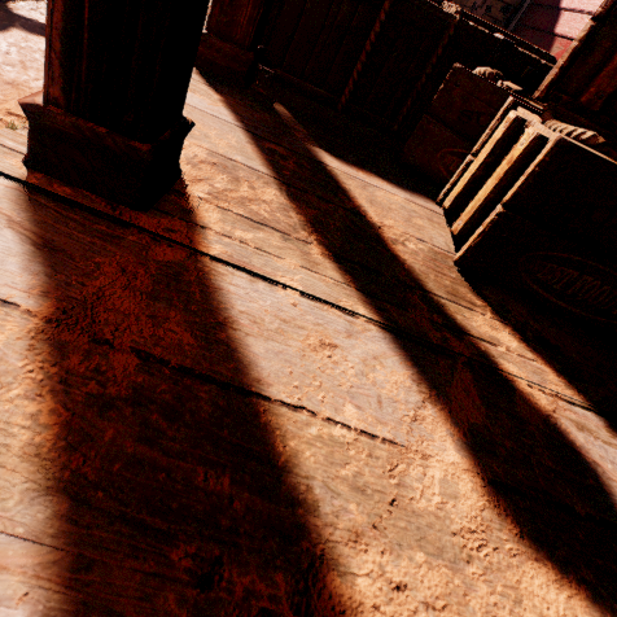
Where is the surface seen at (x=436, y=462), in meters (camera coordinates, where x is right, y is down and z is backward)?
(0.28, 0.34, -0.98)

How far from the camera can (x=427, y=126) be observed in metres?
2.45

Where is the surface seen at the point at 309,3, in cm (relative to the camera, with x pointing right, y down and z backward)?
(0, -201, -261)

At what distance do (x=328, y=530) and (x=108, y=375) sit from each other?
1.61 feet

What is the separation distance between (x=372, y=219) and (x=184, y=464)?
1.36 metres

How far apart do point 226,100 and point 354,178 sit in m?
0.81

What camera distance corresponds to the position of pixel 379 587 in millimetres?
735

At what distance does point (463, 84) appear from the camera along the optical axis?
228 centimetres

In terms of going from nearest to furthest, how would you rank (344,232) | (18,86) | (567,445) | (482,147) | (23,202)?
1. (23,202)
2. (567,445)
3. (344,232)
4. (482,147)
5. (18,86)

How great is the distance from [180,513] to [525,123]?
1.95m

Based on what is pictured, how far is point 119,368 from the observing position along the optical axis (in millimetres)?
792

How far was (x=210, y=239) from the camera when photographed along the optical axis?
3.95ft

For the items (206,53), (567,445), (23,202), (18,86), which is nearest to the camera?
(23,202)

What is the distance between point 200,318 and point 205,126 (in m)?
1.18

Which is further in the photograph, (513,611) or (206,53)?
(206,53)

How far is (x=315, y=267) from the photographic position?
135cm

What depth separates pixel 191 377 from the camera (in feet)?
2.79

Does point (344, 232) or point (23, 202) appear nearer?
point (23, 202)

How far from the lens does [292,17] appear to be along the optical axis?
8.74 feet

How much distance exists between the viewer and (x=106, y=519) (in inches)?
24.3

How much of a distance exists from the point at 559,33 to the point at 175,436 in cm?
514

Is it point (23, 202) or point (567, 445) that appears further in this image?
point (567, 445)

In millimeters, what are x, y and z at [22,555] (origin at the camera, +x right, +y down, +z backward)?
(-382, 328, -546)
